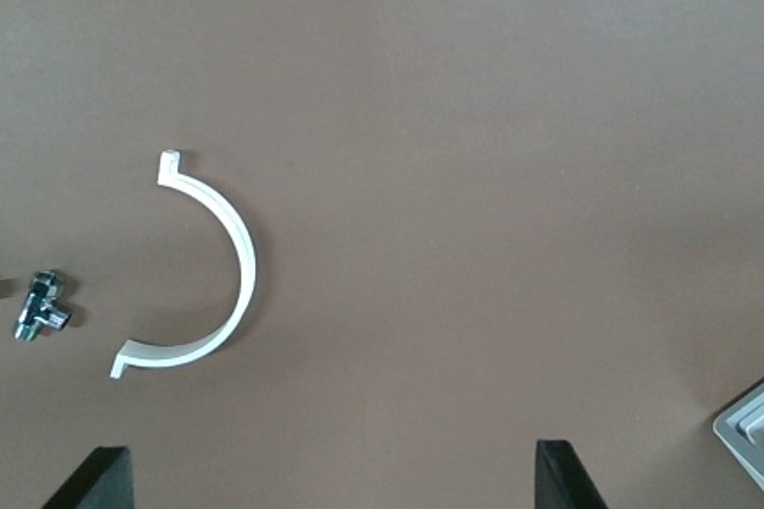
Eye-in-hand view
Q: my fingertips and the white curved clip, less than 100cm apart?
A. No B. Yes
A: B.
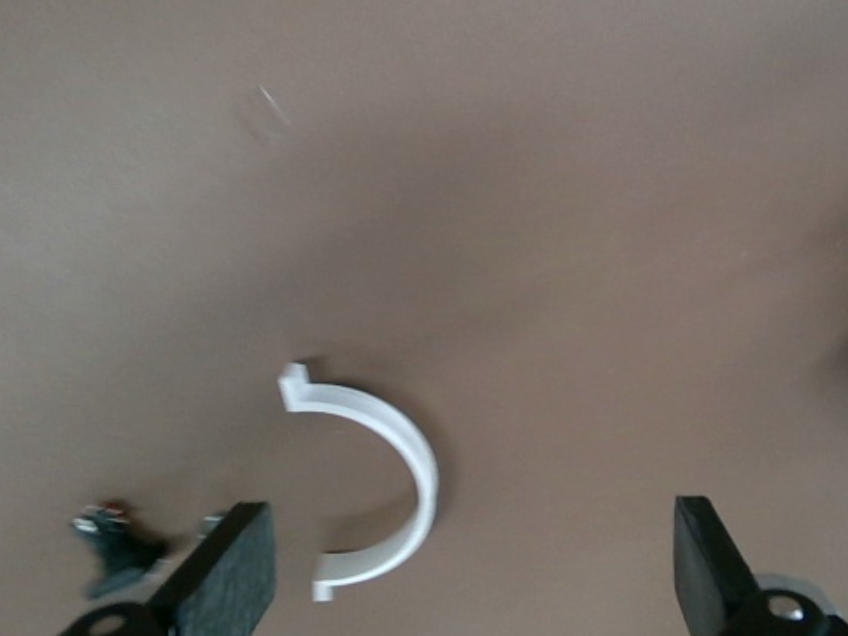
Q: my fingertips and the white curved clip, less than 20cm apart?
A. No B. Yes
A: A.
